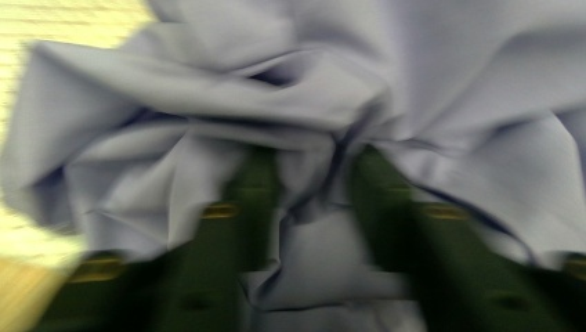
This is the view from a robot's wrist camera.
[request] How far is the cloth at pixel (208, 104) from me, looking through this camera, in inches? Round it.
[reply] Depth: 3 in.
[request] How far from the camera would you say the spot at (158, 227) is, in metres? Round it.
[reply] Depth: 0.10 m.
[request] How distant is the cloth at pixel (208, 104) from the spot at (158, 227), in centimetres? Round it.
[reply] Estimated: 5 cm.
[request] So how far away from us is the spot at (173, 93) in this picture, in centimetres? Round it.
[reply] About 9 cm.
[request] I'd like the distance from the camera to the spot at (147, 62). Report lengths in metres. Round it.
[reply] That's 0.09 m.
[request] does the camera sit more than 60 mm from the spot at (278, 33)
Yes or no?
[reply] yes
